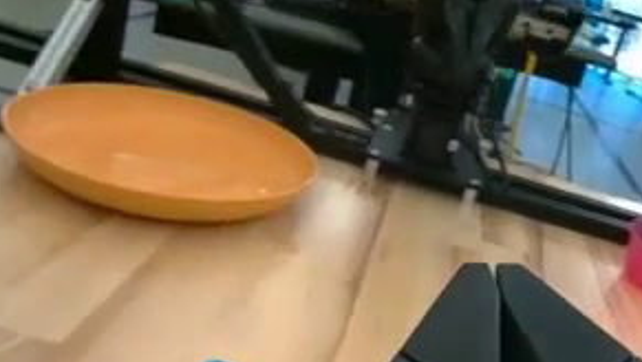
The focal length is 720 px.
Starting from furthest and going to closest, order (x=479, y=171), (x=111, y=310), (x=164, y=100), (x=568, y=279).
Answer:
1. (x=479, y=171)
2. (x=164, y=100)
3. (x=568, y=279)
4. (x=111, y=310)

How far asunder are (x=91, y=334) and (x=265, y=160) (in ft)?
0.927

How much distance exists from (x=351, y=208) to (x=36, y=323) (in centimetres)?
30.9

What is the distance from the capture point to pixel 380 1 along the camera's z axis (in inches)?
22.64

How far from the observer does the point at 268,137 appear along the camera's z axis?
676 mm

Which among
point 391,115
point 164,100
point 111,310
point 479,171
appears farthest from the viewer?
point 391,115

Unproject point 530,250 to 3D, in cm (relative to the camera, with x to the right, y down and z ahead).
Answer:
(19.9, 6.6, 66.0)

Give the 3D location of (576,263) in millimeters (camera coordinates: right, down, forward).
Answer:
(244, 79, 656)

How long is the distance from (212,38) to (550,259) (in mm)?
563

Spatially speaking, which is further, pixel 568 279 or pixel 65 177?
pixel 568 279

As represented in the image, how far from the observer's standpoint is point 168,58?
2.980ft

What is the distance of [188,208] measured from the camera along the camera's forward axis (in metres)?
0.529

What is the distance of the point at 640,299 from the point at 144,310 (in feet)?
1.402

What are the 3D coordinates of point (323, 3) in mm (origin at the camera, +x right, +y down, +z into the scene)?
(8, -282, 1149)

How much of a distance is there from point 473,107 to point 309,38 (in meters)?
0.385

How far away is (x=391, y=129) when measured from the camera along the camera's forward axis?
806 mm

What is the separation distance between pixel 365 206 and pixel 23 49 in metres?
0.410

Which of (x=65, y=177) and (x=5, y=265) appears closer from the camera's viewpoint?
(x=5, y=265)

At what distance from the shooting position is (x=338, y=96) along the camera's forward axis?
43.62 inches

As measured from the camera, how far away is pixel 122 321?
1.383 feet

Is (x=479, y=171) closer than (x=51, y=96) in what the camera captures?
No

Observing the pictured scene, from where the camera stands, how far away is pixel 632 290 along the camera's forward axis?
0.630 meters

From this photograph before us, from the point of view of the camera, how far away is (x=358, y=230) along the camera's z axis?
60.8 cm
